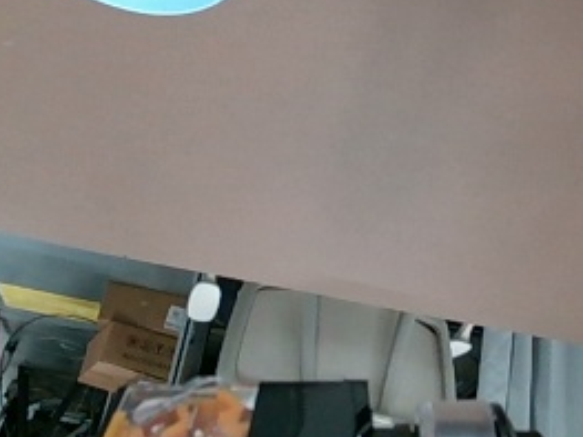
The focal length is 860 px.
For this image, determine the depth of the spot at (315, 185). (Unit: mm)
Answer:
974
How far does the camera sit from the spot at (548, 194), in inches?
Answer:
35.6
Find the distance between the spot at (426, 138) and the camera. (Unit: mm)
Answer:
847
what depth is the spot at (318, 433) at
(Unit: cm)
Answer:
13.6
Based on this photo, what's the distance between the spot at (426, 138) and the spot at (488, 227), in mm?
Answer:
201
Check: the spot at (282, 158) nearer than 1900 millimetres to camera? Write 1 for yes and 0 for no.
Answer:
1
